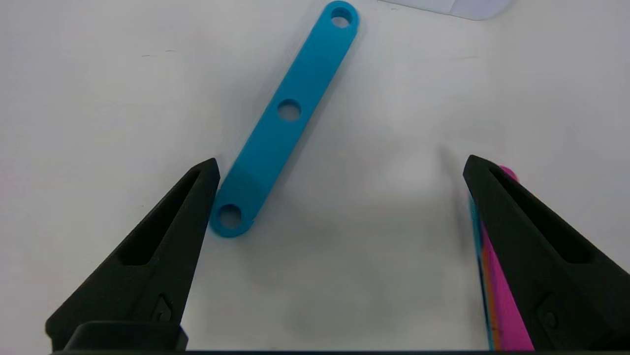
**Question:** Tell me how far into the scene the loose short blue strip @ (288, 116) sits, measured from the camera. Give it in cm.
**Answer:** around 14.4 centimetres

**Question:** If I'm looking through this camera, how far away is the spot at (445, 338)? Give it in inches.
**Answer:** around 5.7 inches

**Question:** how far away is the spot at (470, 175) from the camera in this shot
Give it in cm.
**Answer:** around 12.2 centimetres

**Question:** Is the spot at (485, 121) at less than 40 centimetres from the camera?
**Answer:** yes

